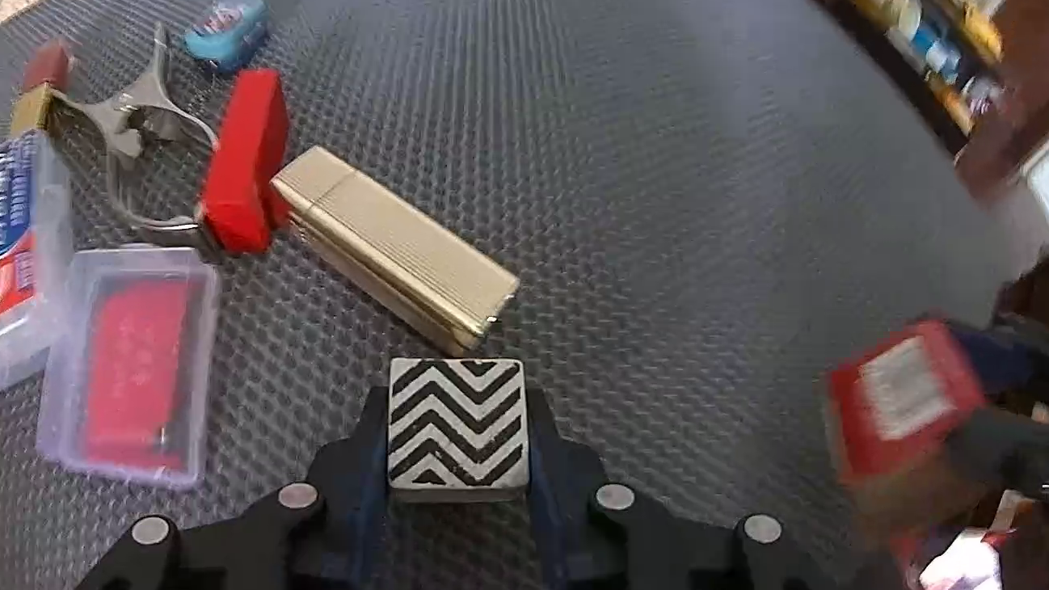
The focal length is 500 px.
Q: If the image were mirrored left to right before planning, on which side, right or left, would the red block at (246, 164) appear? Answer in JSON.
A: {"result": "right"}
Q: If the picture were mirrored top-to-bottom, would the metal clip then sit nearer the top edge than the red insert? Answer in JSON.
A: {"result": "no"}
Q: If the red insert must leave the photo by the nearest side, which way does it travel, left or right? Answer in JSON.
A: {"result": "left"}
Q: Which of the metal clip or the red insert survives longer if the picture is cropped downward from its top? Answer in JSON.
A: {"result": "the red insert"}
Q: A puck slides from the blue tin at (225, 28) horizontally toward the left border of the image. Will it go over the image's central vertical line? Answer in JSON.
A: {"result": "no"}
